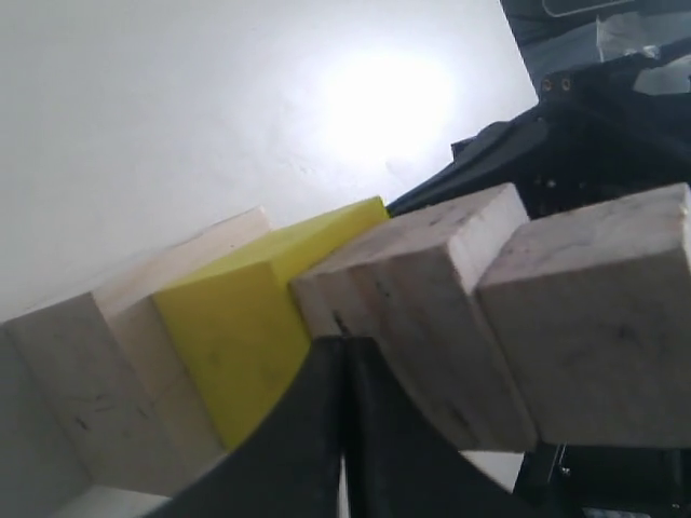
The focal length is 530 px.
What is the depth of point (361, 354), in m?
0.105
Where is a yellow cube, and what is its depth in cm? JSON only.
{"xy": [231, 315], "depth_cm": 15.8}
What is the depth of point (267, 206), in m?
0.331
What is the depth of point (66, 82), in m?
0.252
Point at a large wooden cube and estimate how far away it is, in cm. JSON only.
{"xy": [586, 290], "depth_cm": 10.0}
